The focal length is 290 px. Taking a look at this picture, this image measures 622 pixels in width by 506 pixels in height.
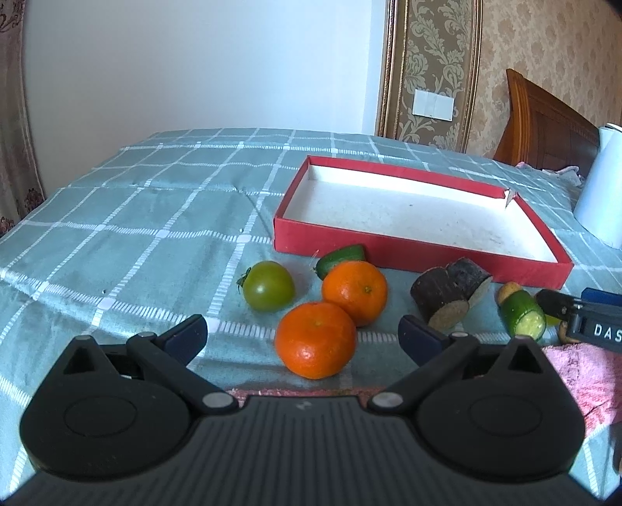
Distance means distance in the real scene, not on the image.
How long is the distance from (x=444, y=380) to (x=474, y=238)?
27.5 centimetres

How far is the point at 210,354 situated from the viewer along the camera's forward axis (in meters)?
0.161

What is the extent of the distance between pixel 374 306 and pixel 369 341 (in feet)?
0.078

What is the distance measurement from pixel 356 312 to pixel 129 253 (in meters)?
0.210

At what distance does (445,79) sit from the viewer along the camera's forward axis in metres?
0.778

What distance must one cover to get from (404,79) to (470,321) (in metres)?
0.834

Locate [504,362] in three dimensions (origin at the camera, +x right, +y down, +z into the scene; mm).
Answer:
(61, 35, 67)

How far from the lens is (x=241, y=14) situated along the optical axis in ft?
2.107

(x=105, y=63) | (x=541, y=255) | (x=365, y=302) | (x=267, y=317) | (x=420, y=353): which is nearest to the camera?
(x=420, y=353)

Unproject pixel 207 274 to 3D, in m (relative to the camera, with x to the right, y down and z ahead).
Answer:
(-0.076, 0.023, 0.222)

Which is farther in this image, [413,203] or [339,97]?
[339,97]

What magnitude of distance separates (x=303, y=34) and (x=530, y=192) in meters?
0.756

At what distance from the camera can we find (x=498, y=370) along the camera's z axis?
63 mm

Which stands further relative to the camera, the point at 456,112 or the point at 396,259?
the point at 456,112

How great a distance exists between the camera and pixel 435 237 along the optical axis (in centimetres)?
28.6

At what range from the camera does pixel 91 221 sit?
0.280 meters

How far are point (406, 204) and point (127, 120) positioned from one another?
872mm

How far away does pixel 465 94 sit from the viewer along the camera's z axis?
0.821 meters

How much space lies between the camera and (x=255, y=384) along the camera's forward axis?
146 mm

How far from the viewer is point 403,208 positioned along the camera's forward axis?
0.334 meters

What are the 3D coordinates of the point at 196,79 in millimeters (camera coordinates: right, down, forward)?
(-321, -503, 731)

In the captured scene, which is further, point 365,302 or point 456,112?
point 456,112

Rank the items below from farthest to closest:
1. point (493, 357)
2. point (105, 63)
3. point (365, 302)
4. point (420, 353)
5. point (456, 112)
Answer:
point (456, 112)
point (105, 63)
point (365, 302)
point (420, 353)
point (493, 357)
